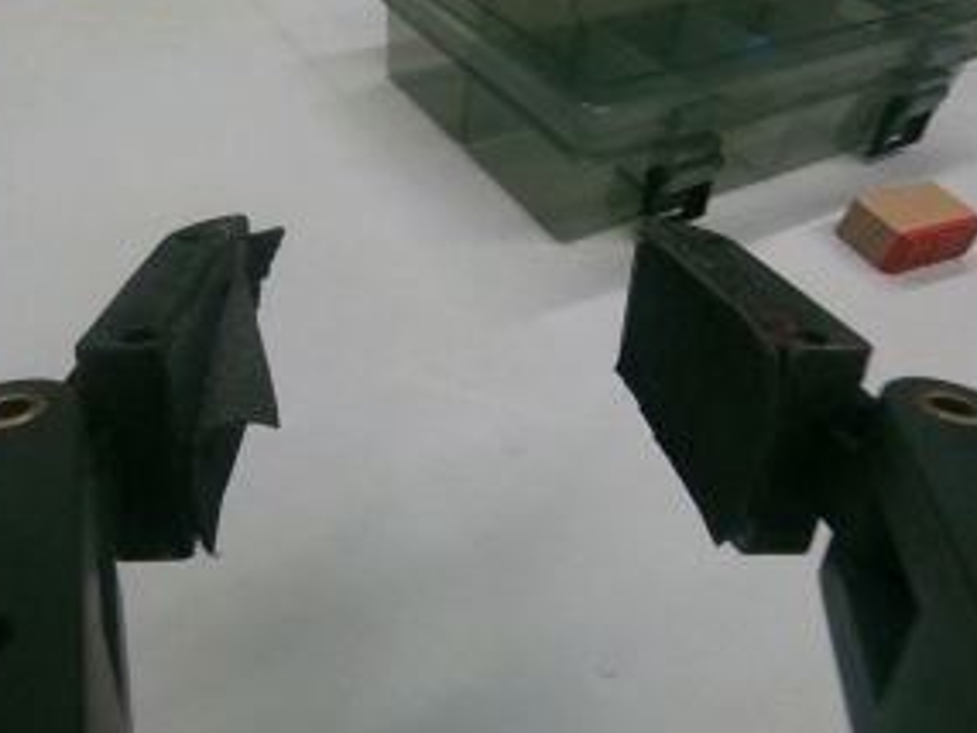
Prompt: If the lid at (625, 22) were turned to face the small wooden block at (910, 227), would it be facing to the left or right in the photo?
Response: right

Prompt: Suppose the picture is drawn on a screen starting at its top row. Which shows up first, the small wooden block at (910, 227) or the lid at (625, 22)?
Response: the lid

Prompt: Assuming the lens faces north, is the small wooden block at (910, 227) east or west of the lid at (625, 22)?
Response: east

